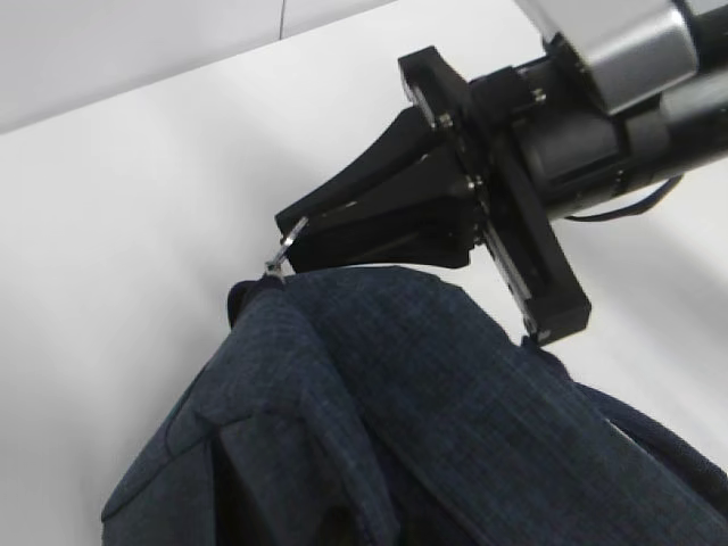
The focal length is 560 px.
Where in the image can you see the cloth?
(375, 411)

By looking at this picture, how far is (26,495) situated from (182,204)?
20.0 centimetres

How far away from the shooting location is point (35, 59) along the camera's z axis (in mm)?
383

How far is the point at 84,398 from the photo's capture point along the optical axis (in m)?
0.321

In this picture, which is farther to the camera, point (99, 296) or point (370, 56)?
point (370, 56)

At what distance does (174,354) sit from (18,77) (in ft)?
0.722

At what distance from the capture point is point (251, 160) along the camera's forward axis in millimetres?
434

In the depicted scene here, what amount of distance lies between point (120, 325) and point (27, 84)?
0.614 feet

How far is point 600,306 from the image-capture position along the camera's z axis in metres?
0.426

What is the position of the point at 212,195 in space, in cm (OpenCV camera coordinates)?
(-11.2, -4.4, 41.1)

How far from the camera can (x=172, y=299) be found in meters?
0.363

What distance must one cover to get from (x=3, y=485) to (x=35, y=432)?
0.028 metres

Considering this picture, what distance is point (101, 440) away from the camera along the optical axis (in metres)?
0.311

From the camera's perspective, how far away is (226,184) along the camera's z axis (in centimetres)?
41.9

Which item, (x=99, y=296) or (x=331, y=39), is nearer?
(x=99, y=296)

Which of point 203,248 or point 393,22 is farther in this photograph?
point 393,22

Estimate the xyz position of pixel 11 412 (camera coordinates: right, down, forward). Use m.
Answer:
(-0.193, 0.086, 0.309)

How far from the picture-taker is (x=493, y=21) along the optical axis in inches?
23.05
